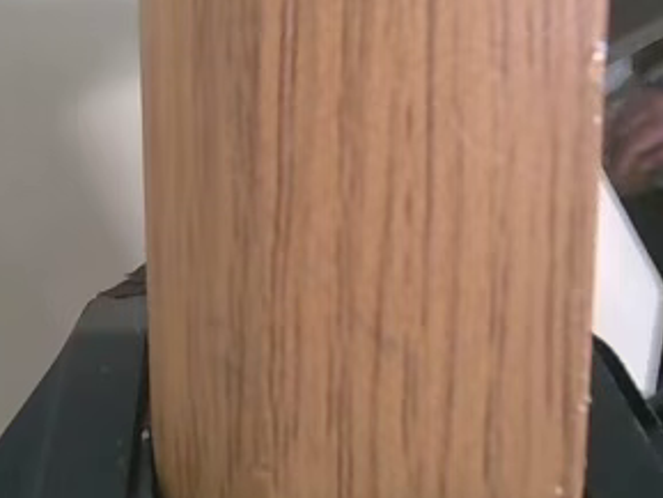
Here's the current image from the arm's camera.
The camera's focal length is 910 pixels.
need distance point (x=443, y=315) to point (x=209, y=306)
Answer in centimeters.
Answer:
1.5 cm.
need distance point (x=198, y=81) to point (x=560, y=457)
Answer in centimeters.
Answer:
3.4 cm.
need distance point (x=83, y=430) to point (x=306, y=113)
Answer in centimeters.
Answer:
2.8 cm.
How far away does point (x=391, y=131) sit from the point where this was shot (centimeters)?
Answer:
5.6 cm.
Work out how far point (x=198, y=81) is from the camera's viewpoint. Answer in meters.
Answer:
0.057 m.
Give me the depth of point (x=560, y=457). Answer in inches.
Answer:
2.4 in.
